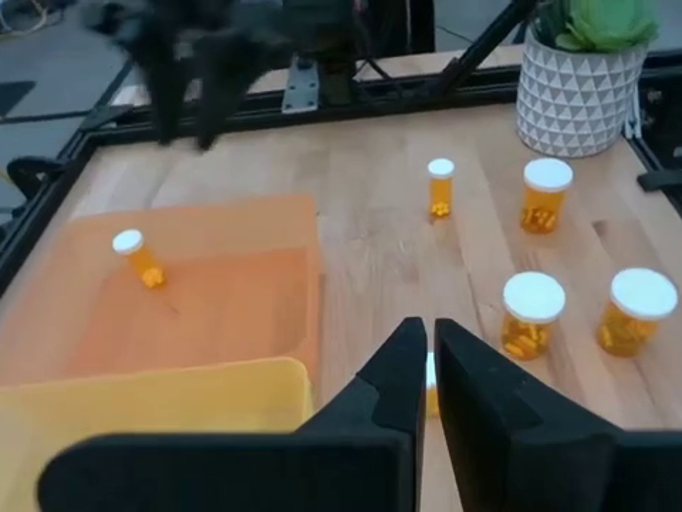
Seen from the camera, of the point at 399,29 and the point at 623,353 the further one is the point at 399,29.
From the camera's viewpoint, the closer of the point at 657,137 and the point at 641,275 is the point at 641,275.
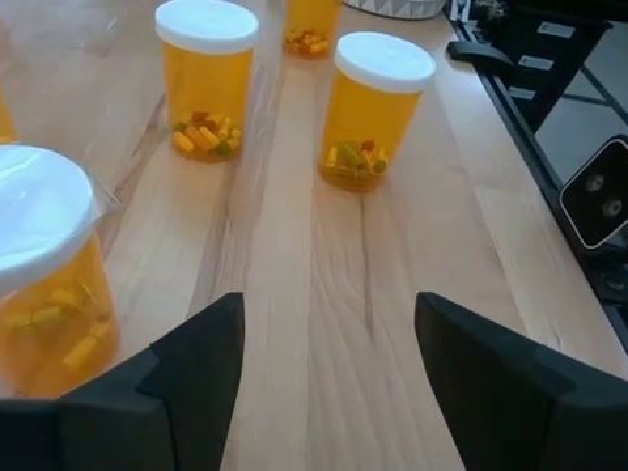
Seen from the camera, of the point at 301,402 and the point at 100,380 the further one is the point at 301,402.
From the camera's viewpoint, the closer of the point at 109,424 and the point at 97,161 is the point at 109,424.
